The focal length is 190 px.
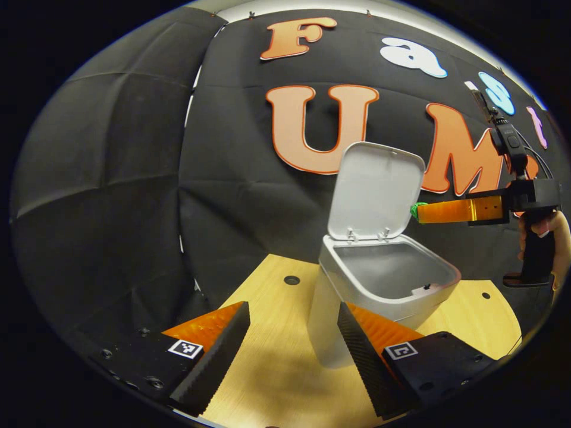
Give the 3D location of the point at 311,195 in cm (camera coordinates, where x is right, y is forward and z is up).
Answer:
(8.2, 60.4, 6.6)

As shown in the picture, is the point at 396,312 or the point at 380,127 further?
the point at 380,127

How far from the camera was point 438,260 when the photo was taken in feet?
0.87

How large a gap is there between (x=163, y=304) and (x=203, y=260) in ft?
0.93

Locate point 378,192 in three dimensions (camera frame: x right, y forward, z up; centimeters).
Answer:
(17.4, 32.5, 4.7)

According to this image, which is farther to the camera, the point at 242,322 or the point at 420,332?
the point at 420,332

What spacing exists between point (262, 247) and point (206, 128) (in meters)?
0.56

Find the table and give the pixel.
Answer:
[269,368]

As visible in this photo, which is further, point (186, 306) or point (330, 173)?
point (186, 306)

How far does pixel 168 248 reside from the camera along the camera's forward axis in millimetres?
584

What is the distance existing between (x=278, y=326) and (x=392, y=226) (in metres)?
0.40

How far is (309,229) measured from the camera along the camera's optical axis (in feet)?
2.21

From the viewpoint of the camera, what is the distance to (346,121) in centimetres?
43.5

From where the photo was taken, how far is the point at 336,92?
403mm

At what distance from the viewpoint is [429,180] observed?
43.0cm

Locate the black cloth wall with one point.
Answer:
(109, 196)

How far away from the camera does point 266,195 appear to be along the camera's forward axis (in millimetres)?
623

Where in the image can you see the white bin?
(382, 297)

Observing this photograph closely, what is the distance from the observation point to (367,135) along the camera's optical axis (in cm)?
44.6

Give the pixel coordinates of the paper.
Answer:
(418, 210)

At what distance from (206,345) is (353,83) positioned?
637 millimetres
